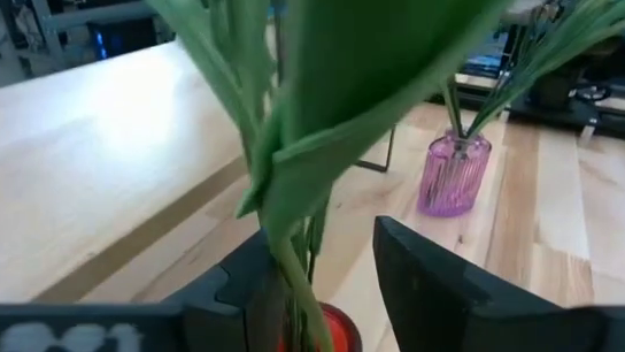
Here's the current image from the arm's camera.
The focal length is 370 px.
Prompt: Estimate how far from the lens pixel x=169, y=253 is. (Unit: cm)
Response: about 32.0 cm

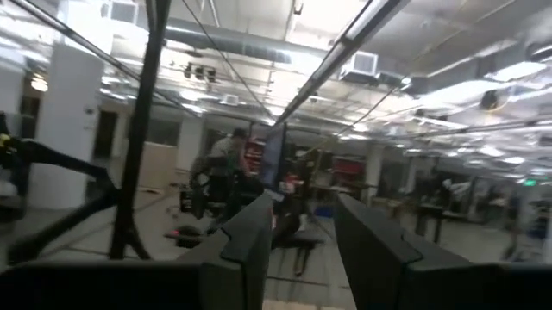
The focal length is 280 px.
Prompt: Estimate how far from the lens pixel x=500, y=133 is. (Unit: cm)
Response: about 451.5 cm

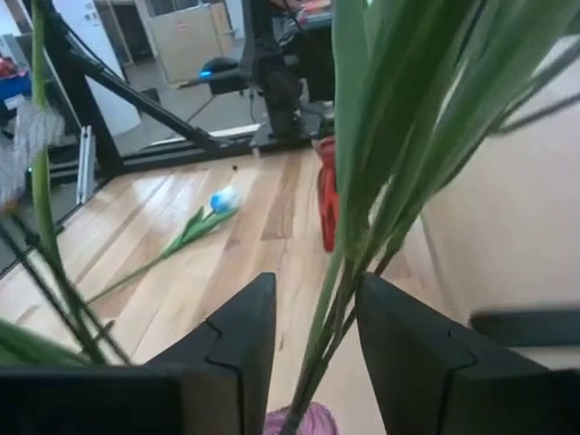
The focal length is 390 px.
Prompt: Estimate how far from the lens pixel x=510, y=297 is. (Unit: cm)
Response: about 13.0 cm

